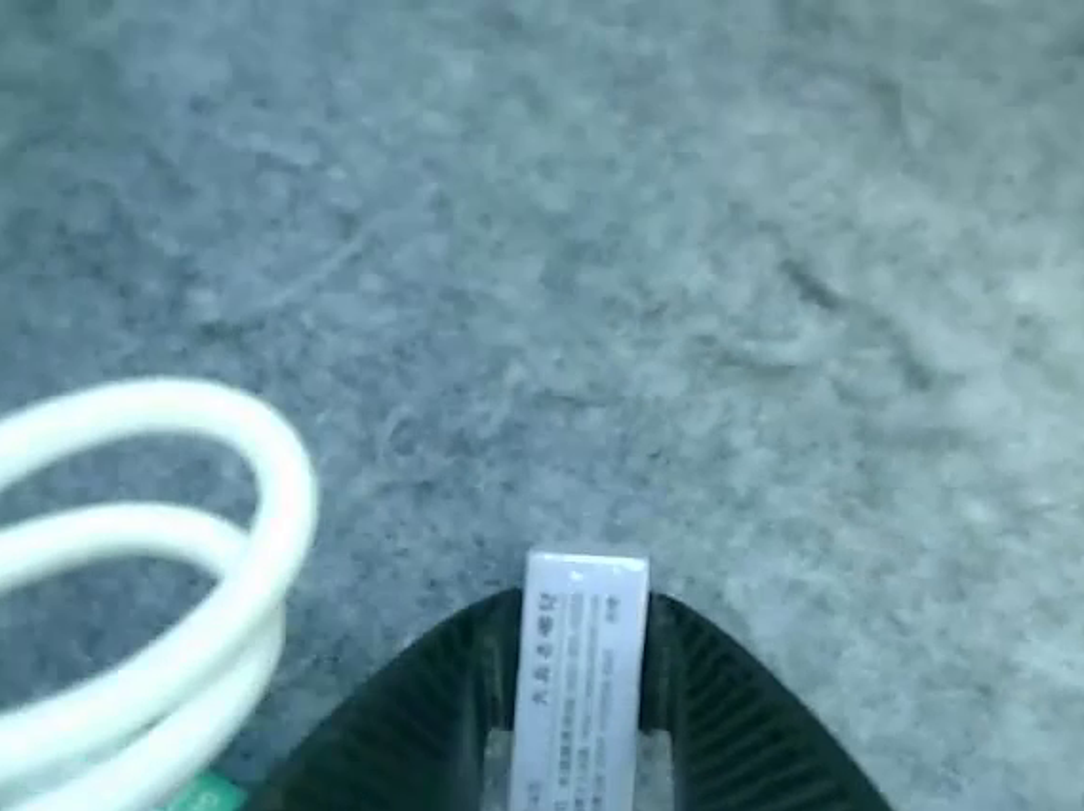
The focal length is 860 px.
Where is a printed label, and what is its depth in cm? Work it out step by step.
Position in the image: (578, 745)
Opposite edges: (515, 732), (635, 740)
Apparent size = sqrt((635 - 515)^2 + (740 - 732)^2) = 120 px
Physical size ≈ 1.6 cm
Distance from the camera = focal length * physical size / apparent size = 860 * 1.6 / 120 = 11.5 cm
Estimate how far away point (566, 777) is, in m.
0.118
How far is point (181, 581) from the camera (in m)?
0.137
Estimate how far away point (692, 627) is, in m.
0.121
